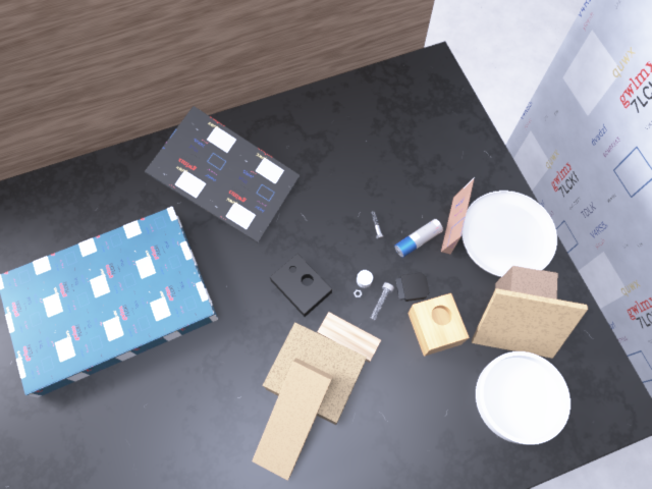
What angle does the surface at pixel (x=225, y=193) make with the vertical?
Approx. 71 degrees
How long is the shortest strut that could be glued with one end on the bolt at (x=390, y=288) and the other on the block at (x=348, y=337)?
Approx. 2.1 centimeters
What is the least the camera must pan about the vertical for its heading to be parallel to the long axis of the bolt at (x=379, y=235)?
Approx. 12 degrees
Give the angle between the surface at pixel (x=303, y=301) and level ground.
Approx. 1 degree
